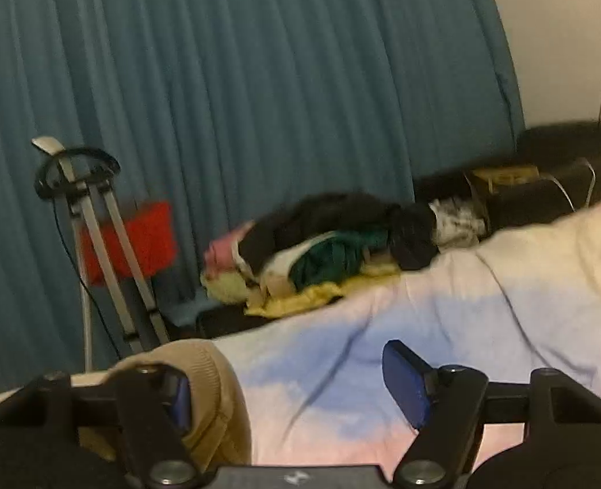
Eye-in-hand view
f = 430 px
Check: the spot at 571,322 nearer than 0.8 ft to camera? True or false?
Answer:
False.
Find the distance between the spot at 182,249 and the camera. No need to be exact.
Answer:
Approximately 5 ft.
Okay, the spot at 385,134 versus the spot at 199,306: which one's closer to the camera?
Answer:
The spot at 199,306.
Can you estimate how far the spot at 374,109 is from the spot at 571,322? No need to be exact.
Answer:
Approximately 5 ft.
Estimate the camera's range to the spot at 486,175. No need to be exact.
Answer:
Approximately 5 ft.
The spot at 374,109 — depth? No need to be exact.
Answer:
Approximately 5 ft.
